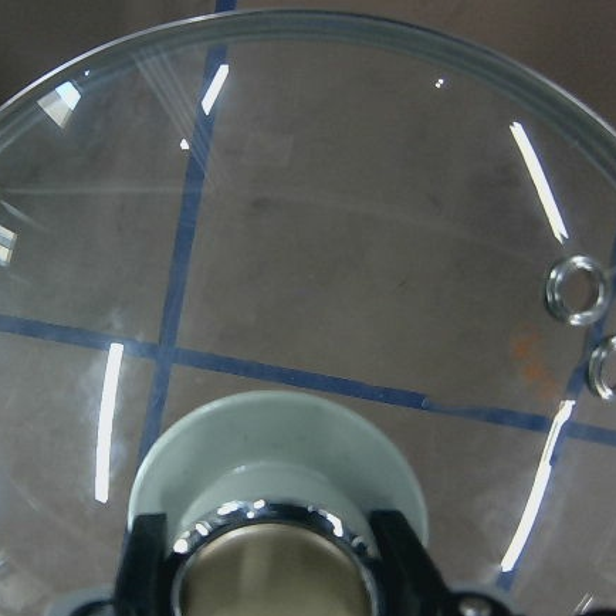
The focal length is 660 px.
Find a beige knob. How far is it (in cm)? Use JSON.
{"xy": [268, 584], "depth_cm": 12.9}
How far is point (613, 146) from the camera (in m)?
0.198
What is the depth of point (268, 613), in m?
0.128
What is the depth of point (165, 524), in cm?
14.9
